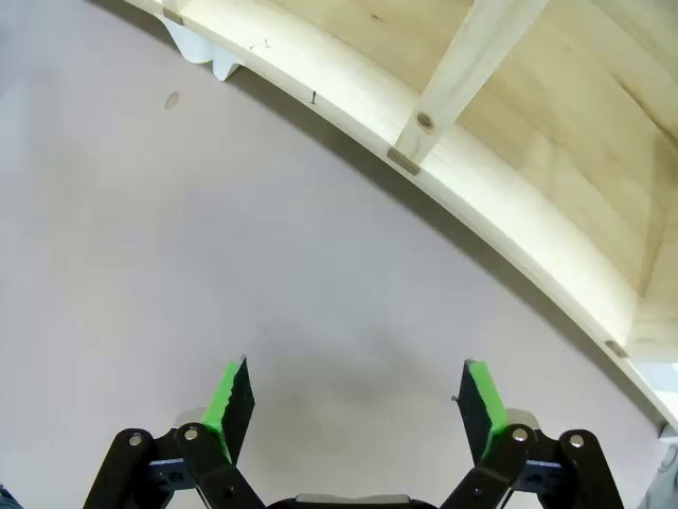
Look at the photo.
### The spot at pixel (119, 297) closer than 20cm to the lens?
No

### Which one is farther, camera-wise: the shelf near (510, 213) or the spot at pixel (270, 378)? Tell me briefly.
The spot at pixel (270, 378), I'd say.

### Can you tell me whether the spot at pixel (50, 19) or the spot at pixel (48, 314) is closer to the camera? Answer in a sentence.
The spot at pixel (48, 314) sits closer.

